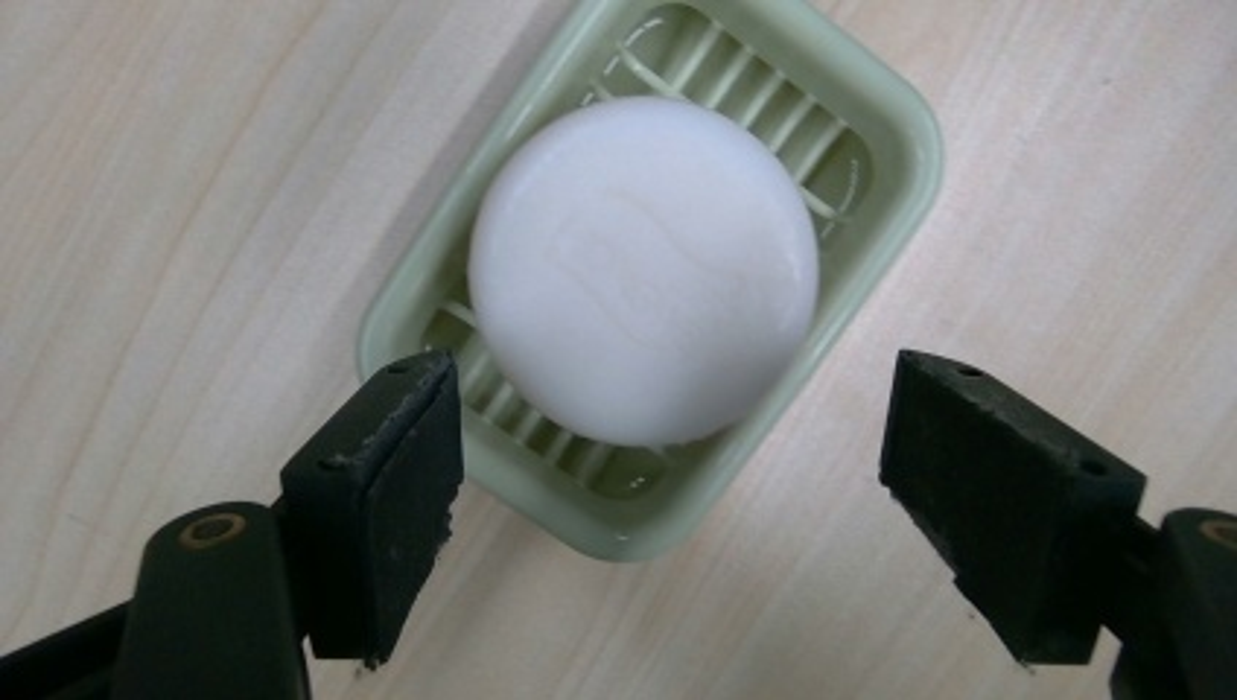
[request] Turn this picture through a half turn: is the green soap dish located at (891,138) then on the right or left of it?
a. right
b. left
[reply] b
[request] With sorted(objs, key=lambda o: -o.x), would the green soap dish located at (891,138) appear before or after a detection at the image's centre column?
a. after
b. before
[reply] b
